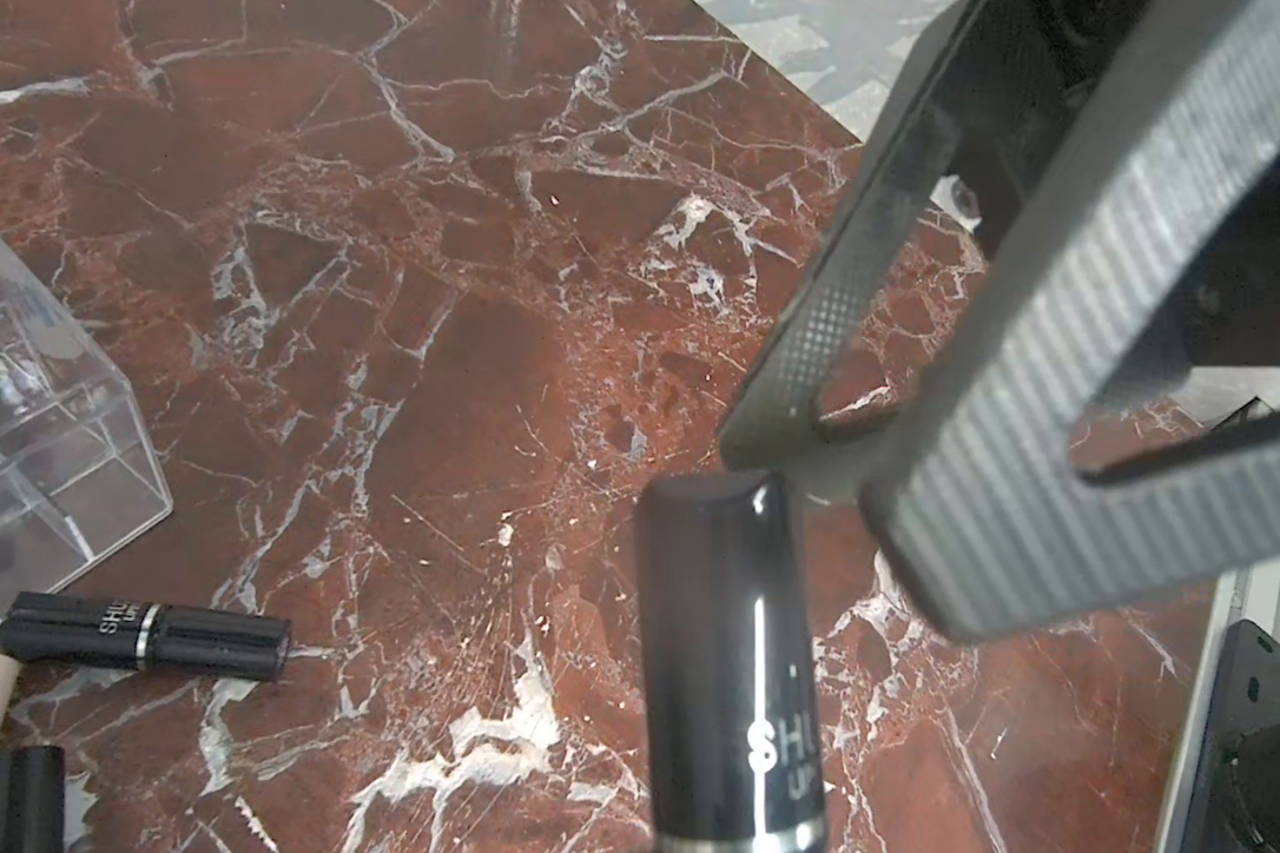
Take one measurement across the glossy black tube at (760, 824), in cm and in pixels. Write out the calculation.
Physical span ≈ 1.8 cm
Opposite edges: (654, 828), (824, 822)
Span in pixels = √((824 − 654)² + (828 − 822)²) = 170 px
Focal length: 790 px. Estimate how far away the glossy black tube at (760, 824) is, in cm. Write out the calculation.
Depth = focal length × physical span / span in pixels = 790 × 1.8 / 170 = 8.4 cm
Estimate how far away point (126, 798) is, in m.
0.24
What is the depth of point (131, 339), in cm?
31.5
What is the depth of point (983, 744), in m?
0.37
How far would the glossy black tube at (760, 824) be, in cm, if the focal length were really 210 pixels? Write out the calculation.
Depth = focal length × physical span / span in pixels = 210 × 1.8 / 170 = 2.2 cm
